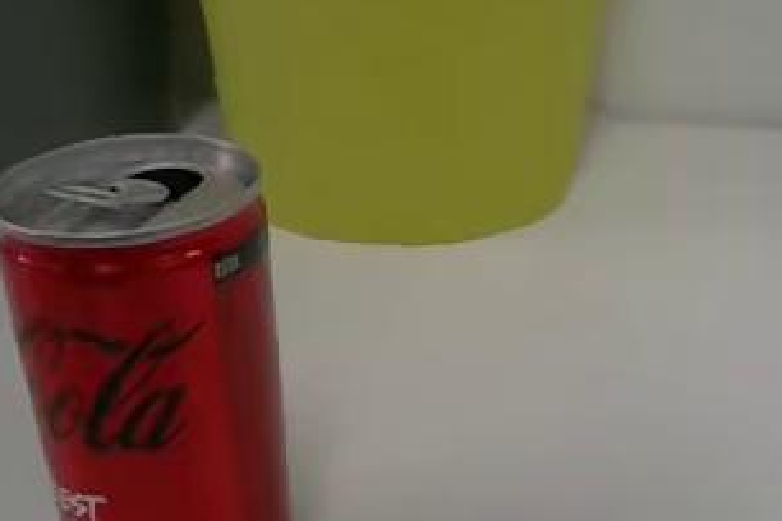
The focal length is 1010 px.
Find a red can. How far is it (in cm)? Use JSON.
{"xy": [144, 307], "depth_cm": 17.8}
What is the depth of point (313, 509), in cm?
26.8
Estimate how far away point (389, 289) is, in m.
0.379
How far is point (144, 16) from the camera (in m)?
0.477
